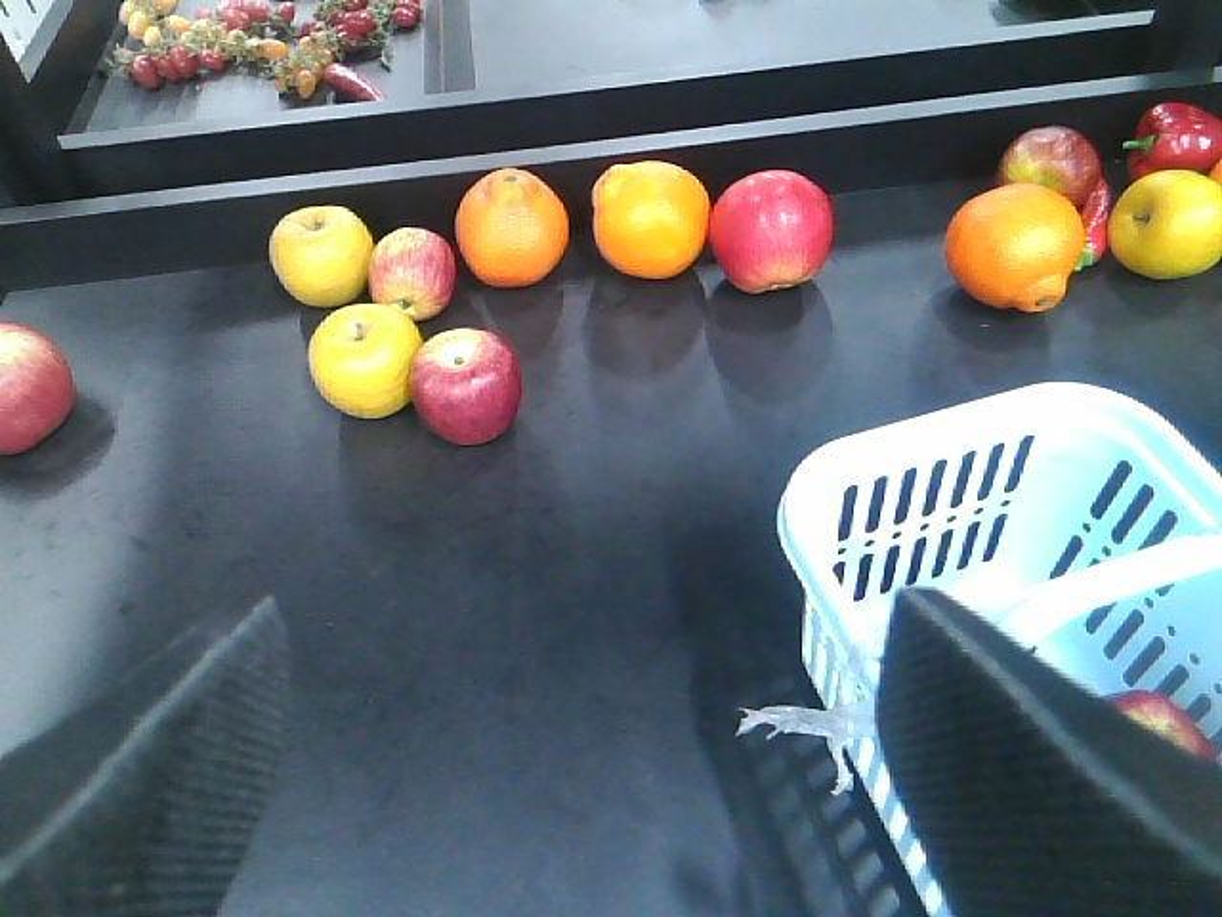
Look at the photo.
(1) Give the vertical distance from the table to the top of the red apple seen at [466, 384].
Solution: 6.6 cm.
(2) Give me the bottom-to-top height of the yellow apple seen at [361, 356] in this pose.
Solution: 6.5 cm.
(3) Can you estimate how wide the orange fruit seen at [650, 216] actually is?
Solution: 8.8 cm.
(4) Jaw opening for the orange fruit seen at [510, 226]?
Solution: 8.9 cm.
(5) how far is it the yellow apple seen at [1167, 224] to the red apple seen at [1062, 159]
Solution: 9.5 cm.
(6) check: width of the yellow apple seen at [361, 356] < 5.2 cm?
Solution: No.
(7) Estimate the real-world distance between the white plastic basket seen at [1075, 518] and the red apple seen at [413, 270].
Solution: 47.4 cm.
